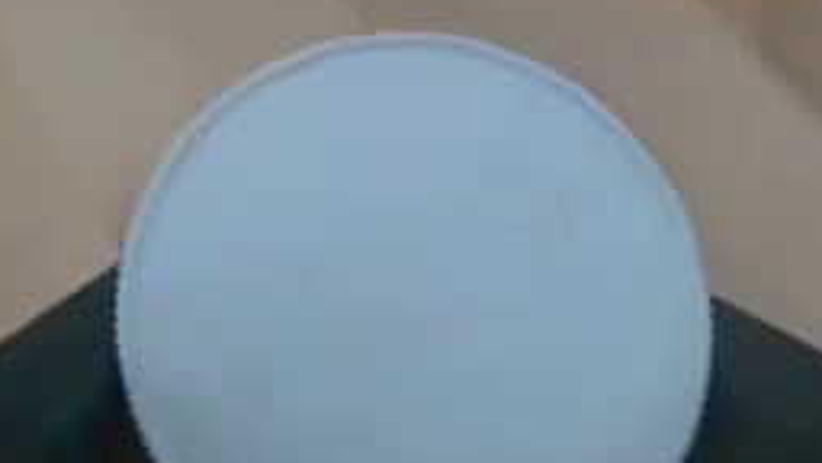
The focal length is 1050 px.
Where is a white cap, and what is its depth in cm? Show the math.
Position in the image: (412, 294)
Edge pixels: (120, 324), (708, 324)
Apparent span = 708 - 120 = 588 px
Physical span ≈ 4.5 cm
Distance from the camera = focal length * physical span / apparent span = 1050 * 4.5 / 588 = 8.0 cm
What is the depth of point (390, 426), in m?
0.08
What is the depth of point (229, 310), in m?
0.08
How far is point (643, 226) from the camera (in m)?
0.08
